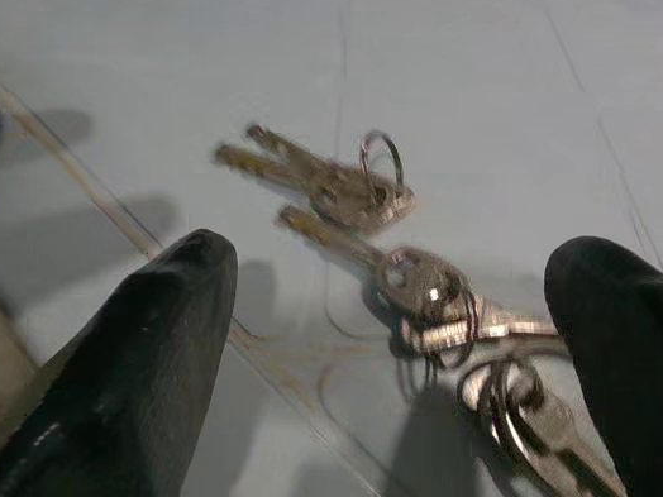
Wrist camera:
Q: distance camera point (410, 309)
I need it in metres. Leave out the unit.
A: 0.131
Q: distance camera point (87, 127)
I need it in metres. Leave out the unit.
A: 0.158
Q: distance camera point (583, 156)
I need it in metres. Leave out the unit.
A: 0.191
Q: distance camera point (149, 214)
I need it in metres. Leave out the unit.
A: 0.141
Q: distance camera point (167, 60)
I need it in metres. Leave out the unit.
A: 0.186
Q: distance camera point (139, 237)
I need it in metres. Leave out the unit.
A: 0.136
